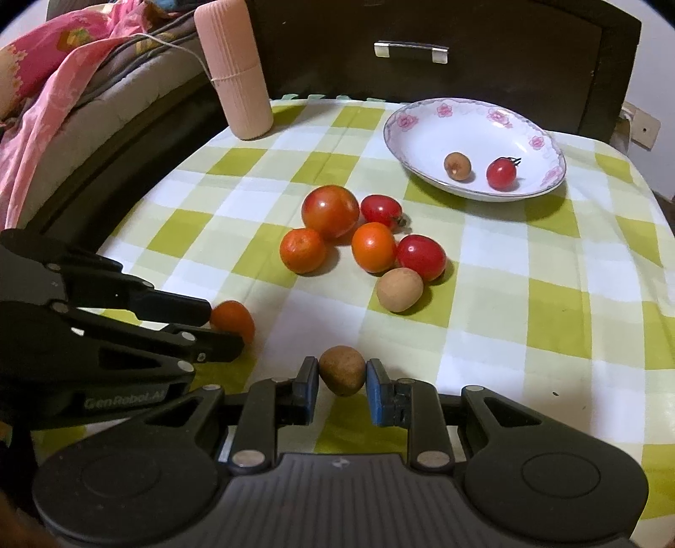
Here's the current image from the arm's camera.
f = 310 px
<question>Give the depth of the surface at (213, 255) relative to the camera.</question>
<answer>About 0.250 metres</answer>
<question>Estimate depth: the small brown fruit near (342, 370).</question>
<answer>About 0.137 metres</answer>
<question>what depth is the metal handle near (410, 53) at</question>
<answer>About 0.287 metres</answer>
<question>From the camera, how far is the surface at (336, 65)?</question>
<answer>About 0.352 metres</answer>
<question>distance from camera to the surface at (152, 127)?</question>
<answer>About 0.317 metres</answer>
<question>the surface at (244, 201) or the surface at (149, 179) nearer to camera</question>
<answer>The surface at (244, 201)</answer>
